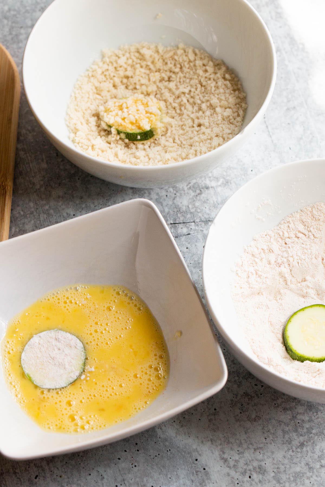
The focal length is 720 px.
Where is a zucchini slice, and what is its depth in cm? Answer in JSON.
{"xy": [53, 359], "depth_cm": 53.8}
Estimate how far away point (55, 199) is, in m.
0.619
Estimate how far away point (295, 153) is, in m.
0.641
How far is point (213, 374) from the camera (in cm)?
50.1
